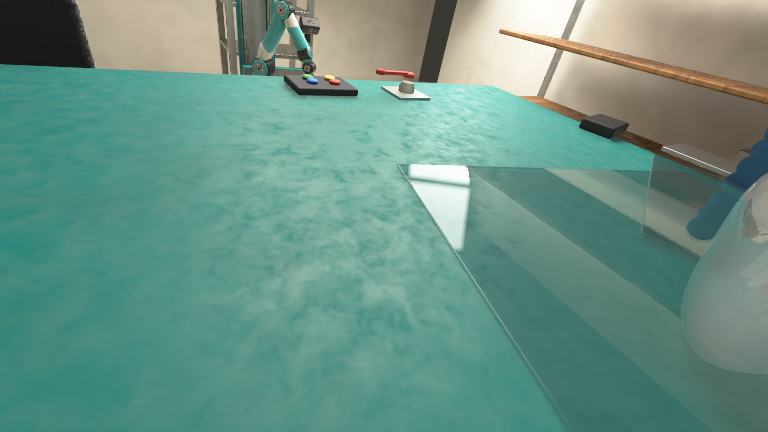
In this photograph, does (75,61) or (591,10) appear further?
(591,10)

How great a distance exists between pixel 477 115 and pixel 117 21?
3.398m

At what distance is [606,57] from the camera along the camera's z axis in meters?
1.790

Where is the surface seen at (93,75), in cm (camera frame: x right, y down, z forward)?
(-88.1, -42.6, 101.7)

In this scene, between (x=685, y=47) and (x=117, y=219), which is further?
(x=685, y=47)

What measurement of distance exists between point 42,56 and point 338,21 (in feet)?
10.905

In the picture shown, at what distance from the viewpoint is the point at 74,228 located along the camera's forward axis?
0.493 m

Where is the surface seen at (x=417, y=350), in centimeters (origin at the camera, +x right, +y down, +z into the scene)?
(4.2, 16.9, 42.1)

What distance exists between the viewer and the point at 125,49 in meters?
3.072

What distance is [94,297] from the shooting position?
1.332 feet

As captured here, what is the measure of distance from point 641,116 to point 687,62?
0.392m

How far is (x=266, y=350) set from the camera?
1.272 feet

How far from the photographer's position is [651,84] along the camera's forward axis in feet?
7.772

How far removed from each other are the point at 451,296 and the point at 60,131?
87.1cm

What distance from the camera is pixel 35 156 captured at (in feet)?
2.047

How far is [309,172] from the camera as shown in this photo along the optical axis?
74.9 centimetres

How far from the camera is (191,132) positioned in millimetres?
813

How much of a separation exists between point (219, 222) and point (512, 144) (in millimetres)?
963

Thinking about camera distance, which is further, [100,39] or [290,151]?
[100,39]

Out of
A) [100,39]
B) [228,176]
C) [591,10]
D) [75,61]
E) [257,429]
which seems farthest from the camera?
[100,39]

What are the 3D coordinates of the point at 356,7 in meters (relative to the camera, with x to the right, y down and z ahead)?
(-0.317, -2.403, 3.862)

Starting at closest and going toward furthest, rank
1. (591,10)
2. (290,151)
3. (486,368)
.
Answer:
(486,368), (290,151), (591,10)

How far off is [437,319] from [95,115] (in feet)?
3.015
